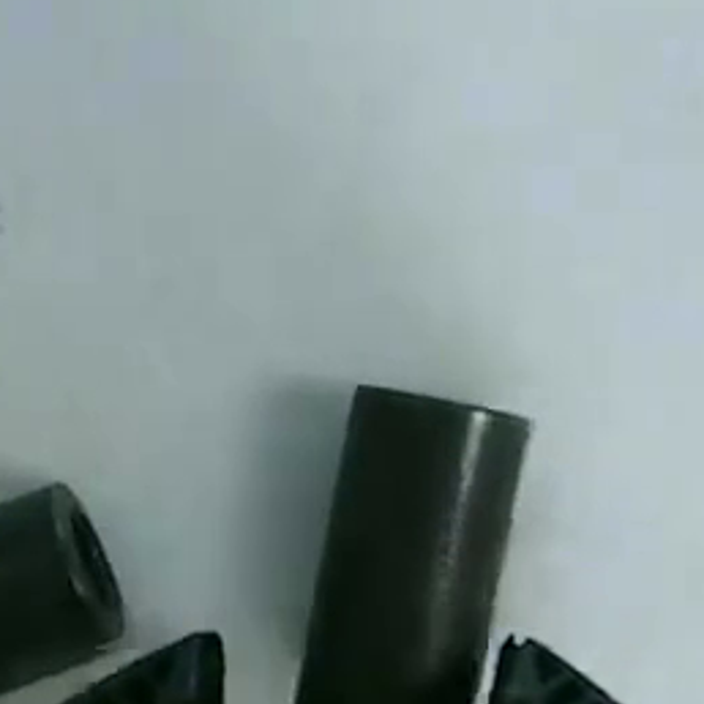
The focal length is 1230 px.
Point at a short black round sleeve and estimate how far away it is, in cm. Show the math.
Position in the image: (413, 563)
Opposite edges: (320, 557), (494, 591)
Apparent size = sqrt((494 - 320)^2 + (591 - 557)^2) = 177 px
Physical size ≈ 2.0 cm
Depth = focal length * physical size / apparent size = 1230 * 2.0 / 177 = 13.9 cm
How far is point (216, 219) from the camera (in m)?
0.15
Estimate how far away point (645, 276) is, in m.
0.15
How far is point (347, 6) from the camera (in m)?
0.14
